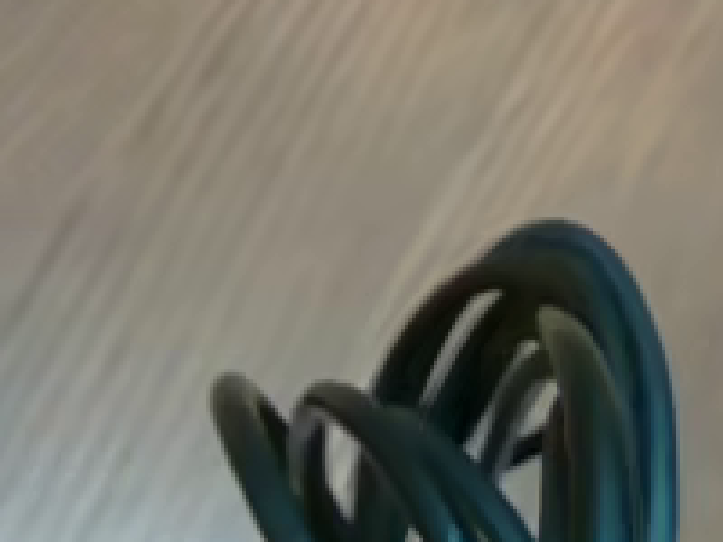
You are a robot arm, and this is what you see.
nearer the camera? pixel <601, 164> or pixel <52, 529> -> pixel <52, 529>
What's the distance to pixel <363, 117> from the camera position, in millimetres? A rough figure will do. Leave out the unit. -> 495
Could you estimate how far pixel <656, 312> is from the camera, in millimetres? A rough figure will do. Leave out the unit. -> 455
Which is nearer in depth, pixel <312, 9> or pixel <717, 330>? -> pixel <717, 330>
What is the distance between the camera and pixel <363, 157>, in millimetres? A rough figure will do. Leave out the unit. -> 484
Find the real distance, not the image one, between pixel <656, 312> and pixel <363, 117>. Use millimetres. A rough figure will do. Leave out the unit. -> 144
